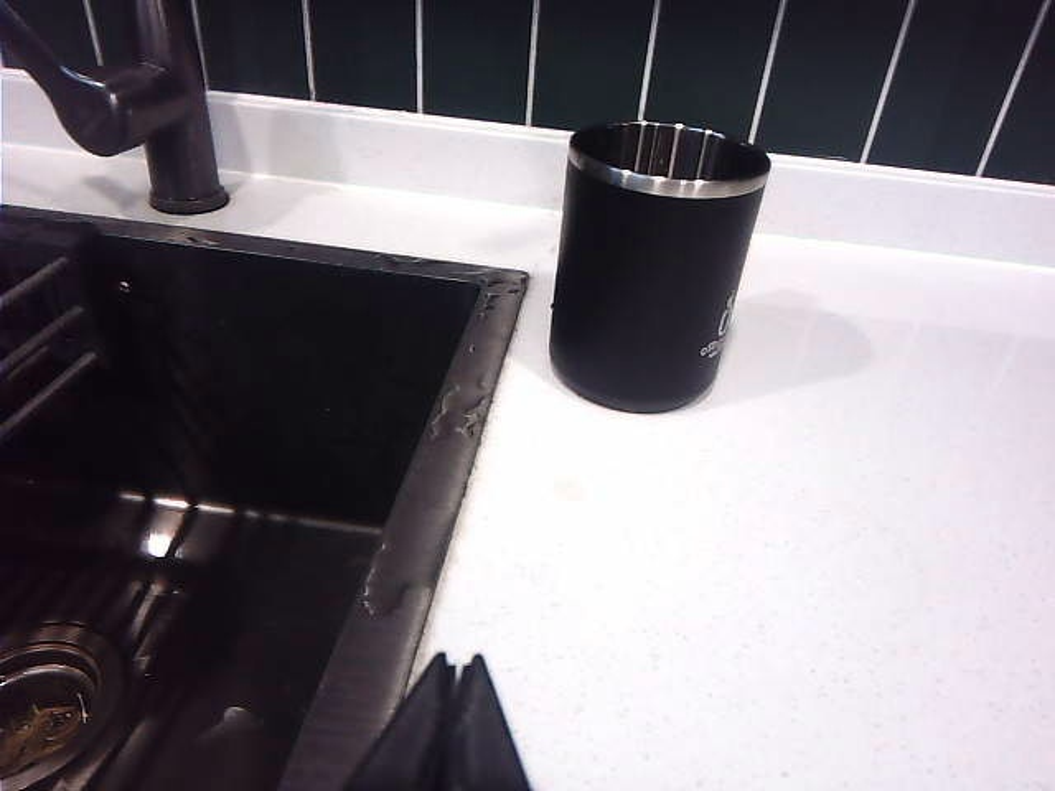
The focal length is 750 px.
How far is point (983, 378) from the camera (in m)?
0.398
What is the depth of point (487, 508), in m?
0.287
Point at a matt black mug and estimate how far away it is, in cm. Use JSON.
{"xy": [658, 271], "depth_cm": 30.3}
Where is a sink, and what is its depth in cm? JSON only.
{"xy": [295, 378], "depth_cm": 48.0}
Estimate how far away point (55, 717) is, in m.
0.419
